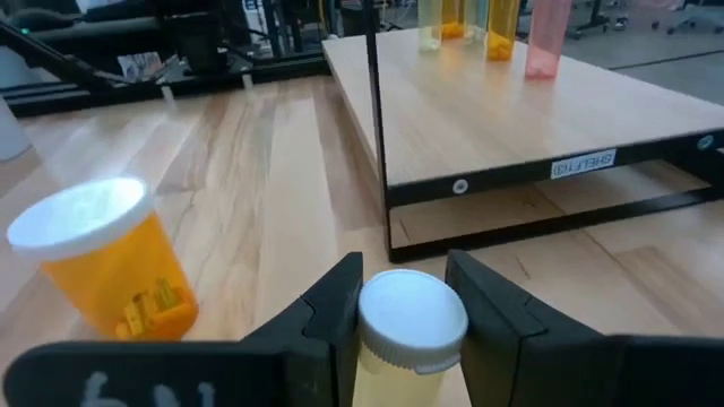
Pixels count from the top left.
> From this vantage point, how far off is the white cap near (413, 320), in centimetres? Roughly is fine.
8 cm
> How about the white cap near (413, 320), does it exceed 4 cm across?
no
